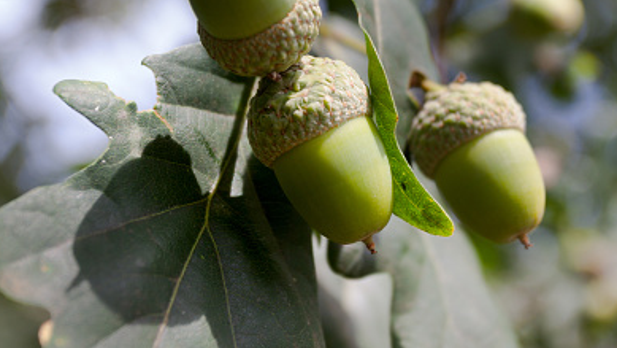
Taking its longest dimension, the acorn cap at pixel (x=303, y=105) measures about 1.6 cm.
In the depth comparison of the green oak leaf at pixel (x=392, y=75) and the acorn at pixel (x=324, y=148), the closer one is the acorn.
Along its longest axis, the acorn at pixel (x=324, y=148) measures 2.6 cm.
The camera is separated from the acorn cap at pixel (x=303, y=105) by 12.8 cm.
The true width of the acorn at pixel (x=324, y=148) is 1.4 cm.
